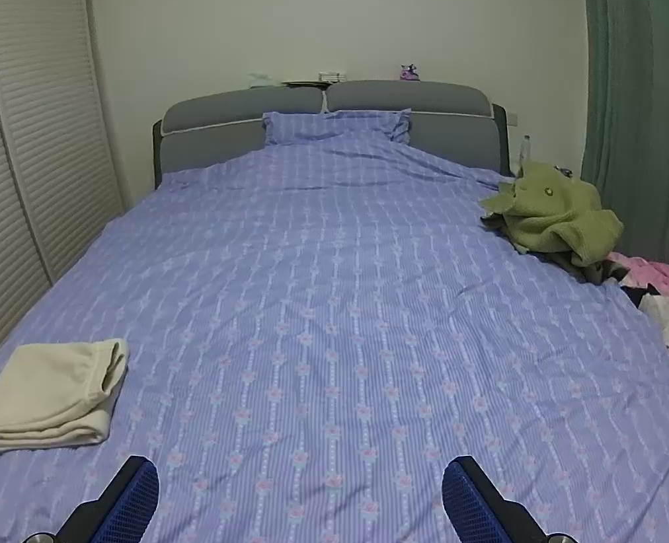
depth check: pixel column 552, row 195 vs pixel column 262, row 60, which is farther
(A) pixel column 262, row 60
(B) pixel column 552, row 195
A
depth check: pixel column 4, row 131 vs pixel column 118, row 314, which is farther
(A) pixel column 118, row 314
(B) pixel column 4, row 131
B
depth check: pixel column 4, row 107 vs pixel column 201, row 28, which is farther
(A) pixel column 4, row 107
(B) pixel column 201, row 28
B
